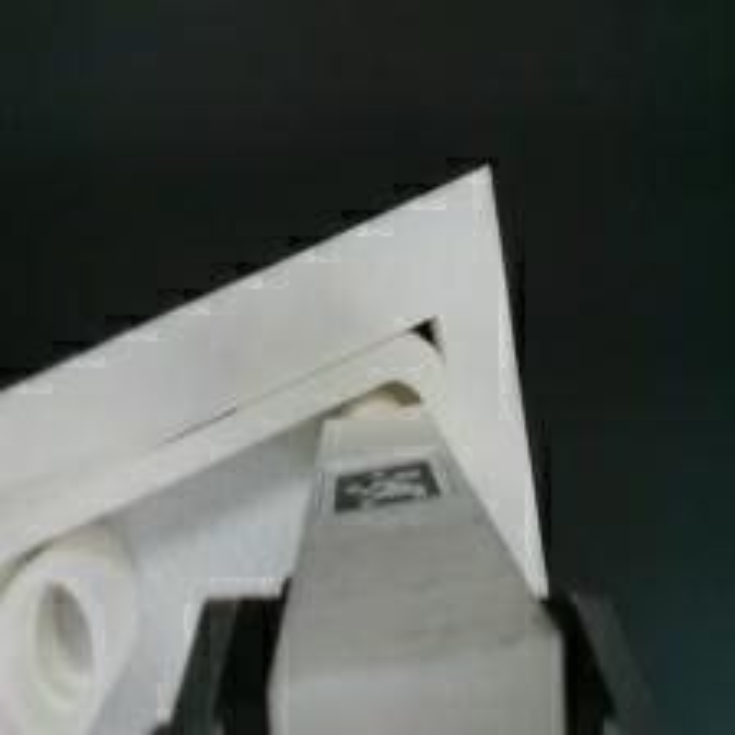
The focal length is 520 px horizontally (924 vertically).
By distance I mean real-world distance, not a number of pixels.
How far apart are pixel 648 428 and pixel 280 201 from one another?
137mm

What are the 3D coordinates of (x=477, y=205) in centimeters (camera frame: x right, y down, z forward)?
(3.1, -2.6, 15.3)

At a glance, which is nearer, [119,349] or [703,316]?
[119,349]

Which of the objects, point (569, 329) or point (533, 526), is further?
point (569, 329)

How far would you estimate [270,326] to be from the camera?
15.3cm

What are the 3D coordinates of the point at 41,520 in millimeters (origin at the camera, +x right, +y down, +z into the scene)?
(-99, 27, 156)

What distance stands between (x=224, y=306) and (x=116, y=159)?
5.7 centimetres

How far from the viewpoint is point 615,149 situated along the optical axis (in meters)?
0.18

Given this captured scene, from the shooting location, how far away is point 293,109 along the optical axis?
176 millimetres

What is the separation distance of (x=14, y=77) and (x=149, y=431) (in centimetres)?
8.7

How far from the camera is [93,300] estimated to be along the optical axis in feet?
0.58

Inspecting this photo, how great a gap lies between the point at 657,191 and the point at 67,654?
0.22 meters

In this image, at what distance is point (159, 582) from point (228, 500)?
29 millimetres

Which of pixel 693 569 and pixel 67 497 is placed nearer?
pixel 67 497

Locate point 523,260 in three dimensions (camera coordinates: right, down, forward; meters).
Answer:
(0.052, -0.020, 0.181)

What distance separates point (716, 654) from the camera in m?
0.19

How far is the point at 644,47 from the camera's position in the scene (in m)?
0.18

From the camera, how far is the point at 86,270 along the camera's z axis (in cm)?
17.7

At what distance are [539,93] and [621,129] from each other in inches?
1.16

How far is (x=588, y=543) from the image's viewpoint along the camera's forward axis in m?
0.19

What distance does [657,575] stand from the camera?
0.19 meters
